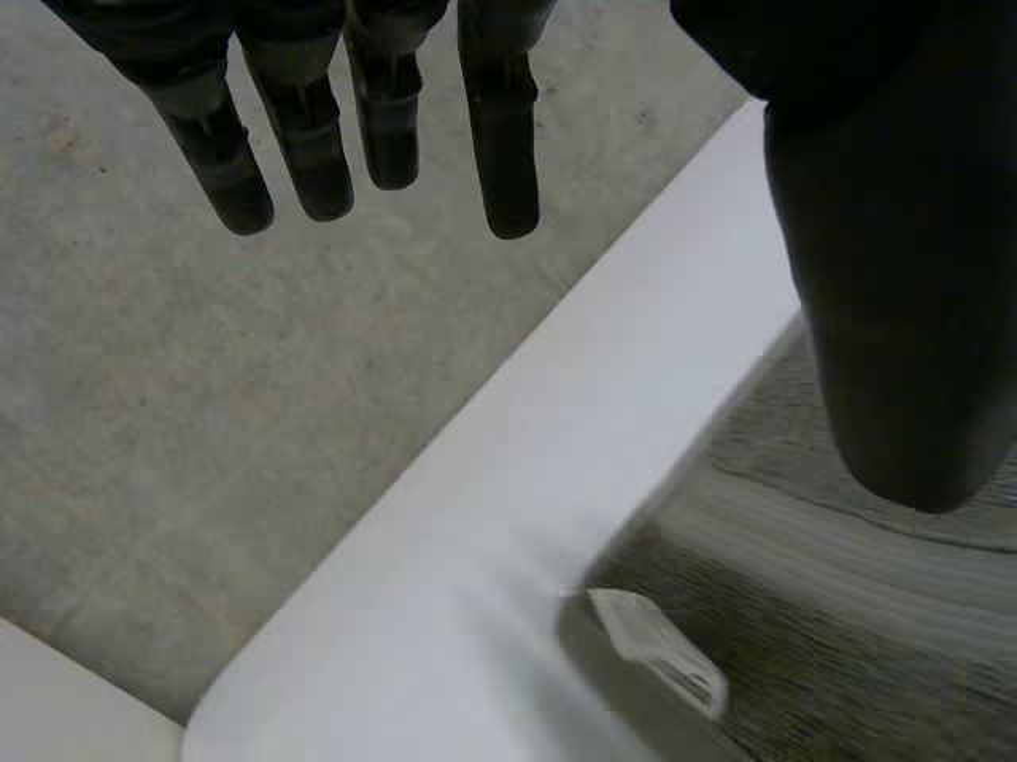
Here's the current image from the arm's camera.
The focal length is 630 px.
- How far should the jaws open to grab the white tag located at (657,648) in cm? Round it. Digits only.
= 2
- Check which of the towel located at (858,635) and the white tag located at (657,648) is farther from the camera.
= white tag
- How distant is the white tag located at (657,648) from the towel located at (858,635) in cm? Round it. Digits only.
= 8
